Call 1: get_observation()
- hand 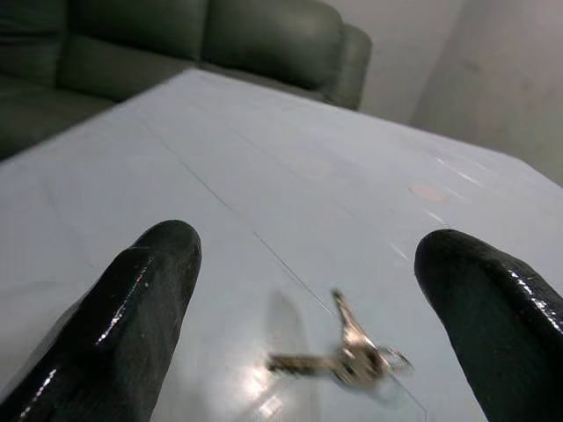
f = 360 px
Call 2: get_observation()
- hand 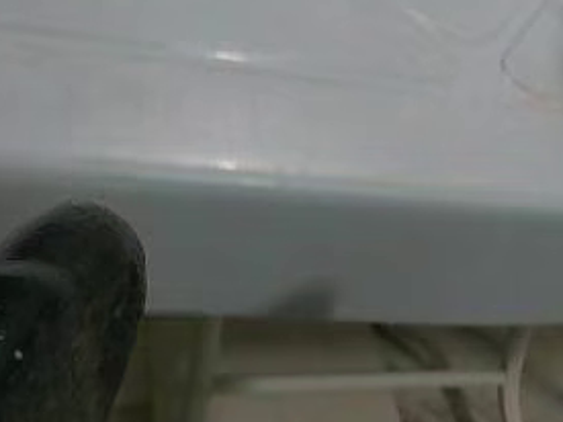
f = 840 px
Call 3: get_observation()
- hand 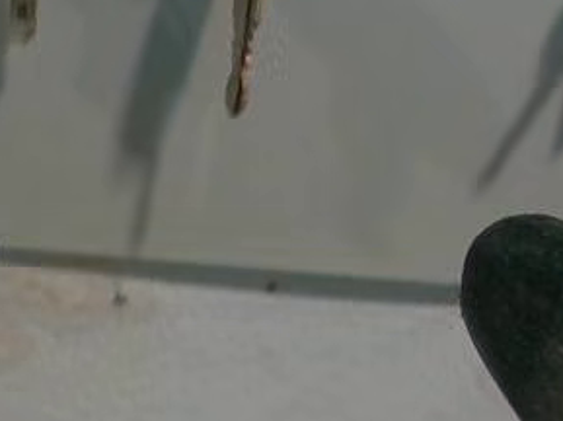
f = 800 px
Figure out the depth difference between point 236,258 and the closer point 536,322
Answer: 6.8 in.
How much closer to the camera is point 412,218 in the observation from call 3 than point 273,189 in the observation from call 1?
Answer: 2.2 in.
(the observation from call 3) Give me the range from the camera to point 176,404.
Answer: 11.4 in.
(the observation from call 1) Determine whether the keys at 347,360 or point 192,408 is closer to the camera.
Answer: Point 192,408.
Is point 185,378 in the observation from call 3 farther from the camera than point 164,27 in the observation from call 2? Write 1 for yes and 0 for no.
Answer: 1
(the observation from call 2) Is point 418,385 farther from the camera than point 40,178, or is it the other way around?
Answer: Point 418,385.
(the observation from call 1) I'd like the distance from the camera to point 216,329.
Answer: 6.6 in.
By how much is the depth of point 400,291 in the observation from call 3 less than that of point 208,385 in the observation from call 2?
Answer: 20.0 in.
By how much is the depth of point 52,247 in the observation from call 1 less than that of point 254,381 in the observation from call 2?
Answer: 27.6 in.
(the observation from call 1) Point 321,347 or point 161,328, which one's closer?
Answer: Point 161,328.
